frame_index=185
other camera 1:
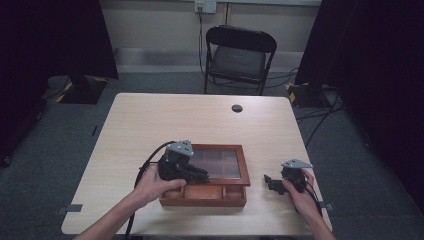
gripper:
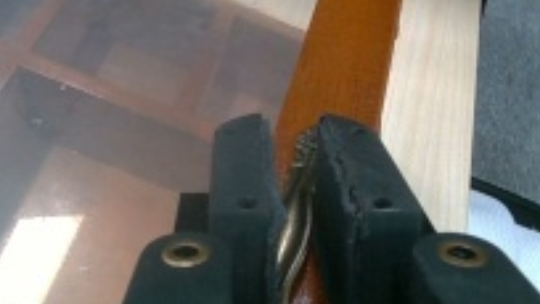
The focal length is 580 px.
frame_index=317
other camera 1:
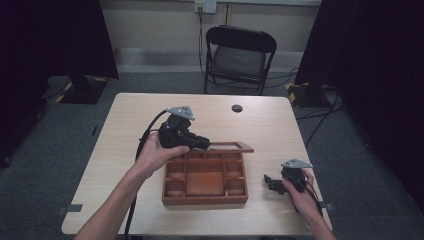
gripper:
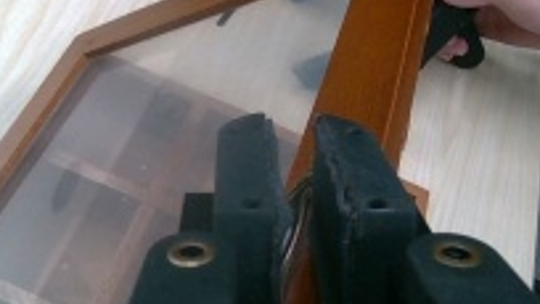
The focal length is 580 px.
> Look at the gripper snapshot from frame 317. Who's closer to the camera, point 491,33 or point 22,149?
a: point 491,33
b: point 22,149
b
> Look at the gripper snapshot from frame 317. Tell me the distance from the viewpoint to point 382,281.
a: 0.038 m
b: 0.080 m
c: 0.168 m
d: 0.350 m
b
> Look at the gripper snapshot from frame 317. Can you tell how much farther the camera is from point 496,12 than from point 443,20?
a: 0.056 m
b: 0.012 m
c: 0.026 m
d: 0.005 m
a
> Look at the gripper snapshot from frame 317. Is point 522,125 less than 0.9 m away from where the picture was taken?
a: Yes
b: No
a
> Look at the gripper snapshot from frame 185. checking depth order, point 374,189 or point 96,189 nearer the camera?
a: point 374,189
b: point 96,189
a
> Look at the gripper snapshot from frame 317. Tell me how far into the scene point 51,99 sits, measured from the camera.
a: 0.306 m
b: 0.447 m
a
